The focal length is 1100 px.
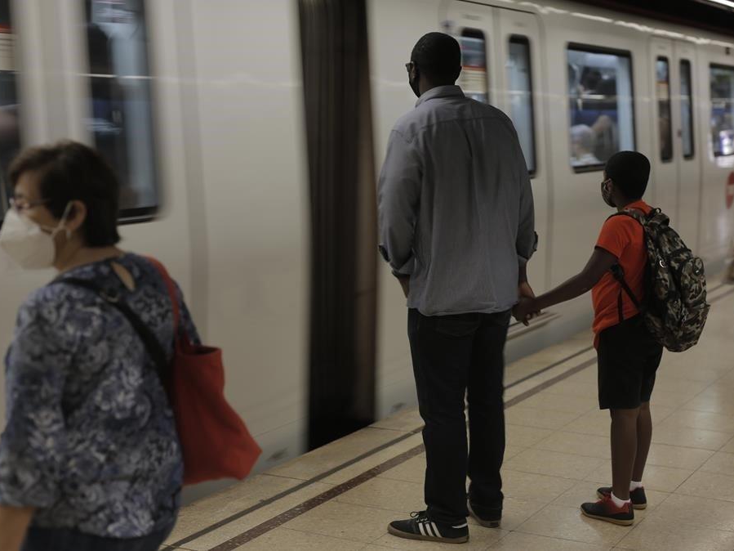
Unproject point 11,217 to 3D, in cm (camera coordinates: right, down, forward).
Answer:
(-71, -11, 220)

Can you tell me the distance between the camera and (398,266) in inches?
156

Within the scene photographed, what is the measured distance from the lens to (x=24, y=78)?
142 inches

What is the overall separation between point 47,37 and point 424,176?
1358 mm

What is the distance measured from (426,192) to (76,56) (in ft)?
4.25

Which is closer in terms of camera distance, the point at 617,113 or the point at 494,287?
the point at 494,287

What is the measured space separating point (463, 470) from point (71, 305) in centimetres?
224

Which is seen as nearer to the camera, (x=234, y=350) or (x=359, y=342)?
(x=234, y=350)

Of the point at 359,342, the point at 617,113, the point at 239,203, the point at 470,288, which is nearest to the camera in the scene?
the point at 470,288

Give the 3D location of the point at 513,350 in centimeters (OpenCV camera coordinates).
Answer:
(101, 51, 751)

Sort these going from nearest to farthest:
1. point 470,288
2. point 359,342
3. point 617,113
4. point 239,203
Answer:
point 470,288, point 239,203, point 359,342, point 617,113

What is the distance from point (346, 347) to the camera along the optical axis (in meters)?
5.47

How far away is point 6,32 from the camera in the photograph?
3547mm

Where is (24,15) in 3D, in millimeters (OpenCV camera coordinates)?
(-1118, -850, 3603)

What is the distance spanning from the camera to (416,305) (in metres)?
3.95

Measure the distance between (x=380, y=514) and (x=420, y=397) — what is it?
2.32 ft

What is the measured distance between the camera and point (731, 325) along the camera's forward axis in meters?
8.94

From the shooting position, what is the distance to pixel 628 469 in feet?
13.9

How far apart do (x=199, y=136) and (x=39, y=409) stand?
2459 millimetres

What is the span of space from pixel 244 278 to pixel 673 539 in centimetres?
202

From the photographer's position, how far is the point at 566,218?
7893 mm

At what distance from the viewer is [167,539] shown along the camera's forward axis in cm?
422

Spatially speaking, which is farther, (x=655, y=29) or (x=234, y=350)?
(x=655, y=29)
